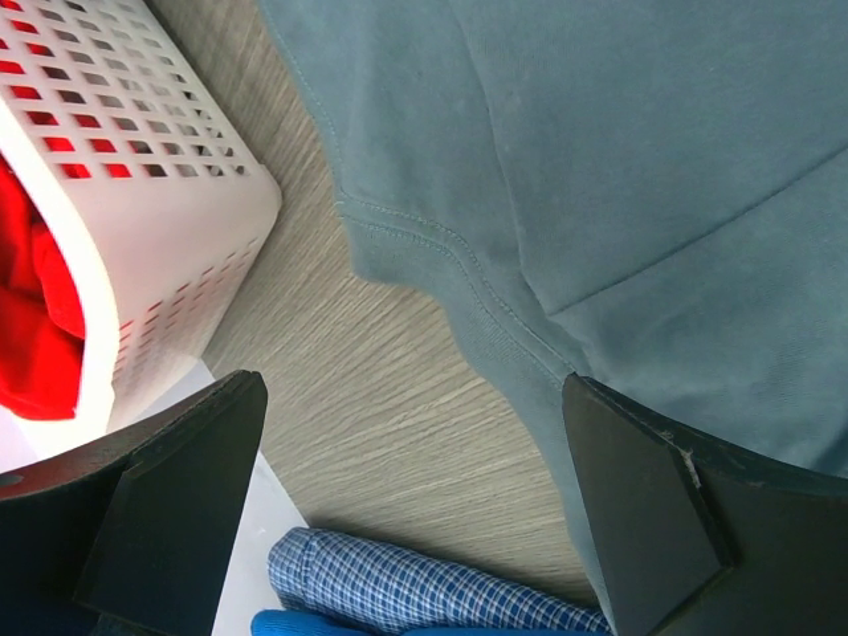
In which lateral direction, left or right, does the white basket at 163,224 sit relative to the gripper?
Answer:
left
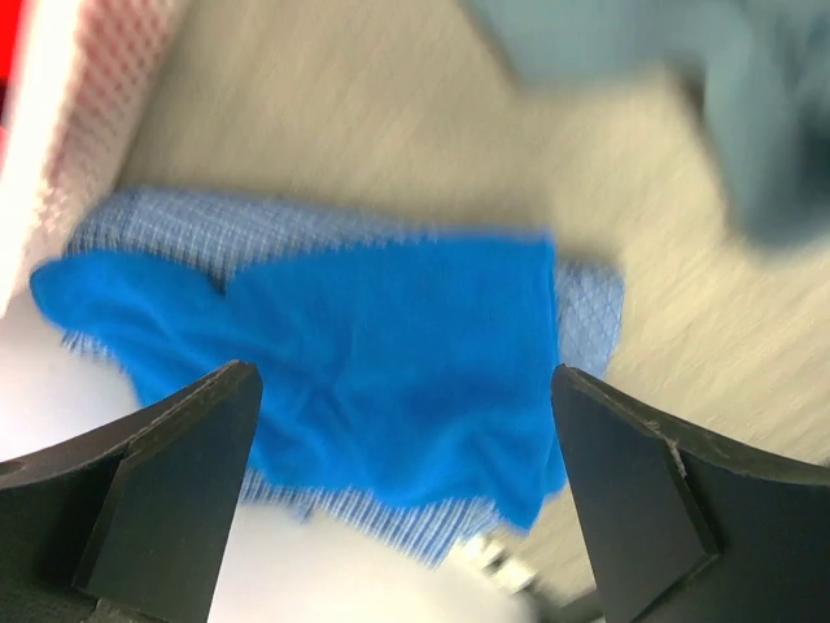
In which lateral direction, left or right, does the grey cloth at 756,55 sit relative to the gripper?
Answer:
right
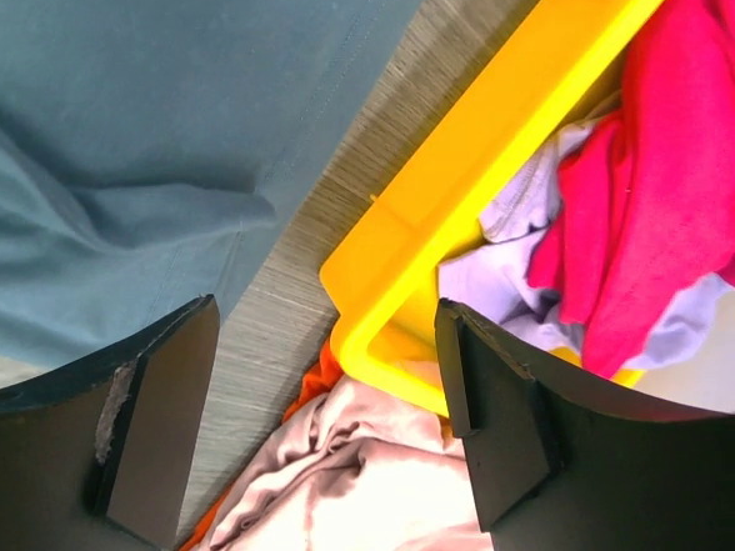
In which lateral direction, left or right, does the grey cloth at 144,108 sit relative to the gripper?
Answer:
left
